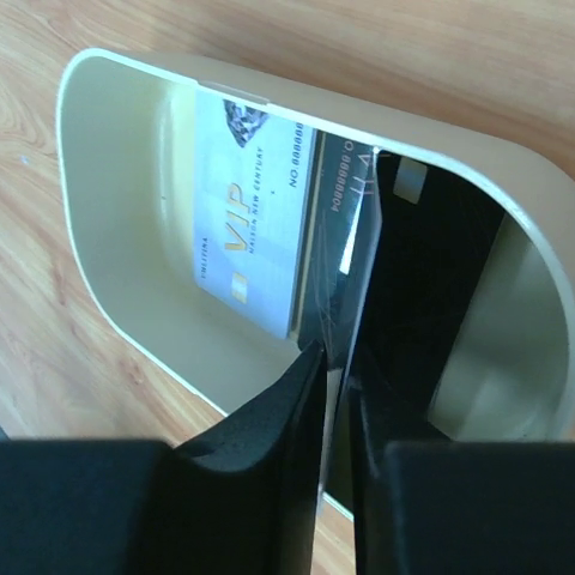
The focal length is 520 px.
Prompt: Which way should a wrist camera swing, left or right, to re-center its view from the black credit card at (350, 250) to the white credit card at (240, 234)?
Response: left

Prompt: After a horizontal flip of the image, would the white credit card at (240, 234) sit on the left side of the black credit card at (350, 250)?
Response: no

